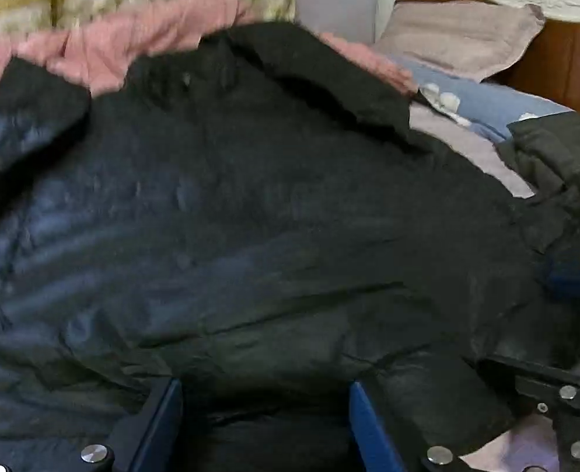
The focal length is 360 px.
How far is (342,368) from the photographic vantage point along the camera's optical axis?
122 millimetres

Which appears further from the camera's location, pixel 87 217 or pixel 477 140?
pixel 477 140

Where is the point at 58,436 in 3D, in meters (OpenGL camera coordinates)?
(-0.086, -0.072, -0.097)

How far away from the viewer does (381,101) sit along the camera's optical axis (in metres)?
0.459

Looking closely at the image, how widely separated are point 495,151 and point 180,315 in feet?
1.864

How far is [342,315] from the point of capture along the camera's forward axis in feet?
0.478

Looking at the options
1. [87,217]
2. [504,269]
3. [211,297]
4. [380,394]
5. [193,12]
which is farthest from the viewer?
[193,12]

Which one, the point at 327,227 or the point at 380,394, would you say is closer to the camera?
the point at 380,394

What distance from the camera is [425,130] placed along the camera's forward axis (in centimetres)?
54.2

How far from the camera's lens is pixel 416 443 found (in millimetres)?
72

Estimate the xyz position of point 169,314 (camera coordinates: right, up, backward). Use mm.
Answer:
(-51, -33, -144)

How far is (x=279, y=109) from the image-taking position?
41.7cm

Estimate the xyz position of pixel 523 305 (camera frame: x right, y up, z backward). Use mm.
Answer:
(130, -32, -165)

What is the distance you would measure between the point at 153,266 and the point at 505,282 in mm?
196

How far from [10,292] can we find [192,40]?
65.8 centimetres

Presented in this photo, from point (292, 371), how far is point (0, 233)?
0.236 metres

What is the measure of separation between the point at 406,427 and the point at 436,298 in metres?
0.095

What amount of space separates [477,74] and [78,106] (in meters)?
0.810

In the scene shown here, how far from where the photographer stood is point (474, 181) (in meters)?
0.309

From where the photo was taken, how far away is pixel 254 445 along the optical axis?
100 mm

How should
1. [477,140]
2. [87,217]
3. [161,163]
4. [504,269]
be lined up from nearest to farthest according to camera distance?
[504,269], [87,217], [161,163], [477,140]

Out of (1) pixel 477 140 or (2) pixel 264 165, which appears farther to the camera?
(1) pixel 477 140

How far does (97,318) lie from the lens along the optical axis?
0.142 metres
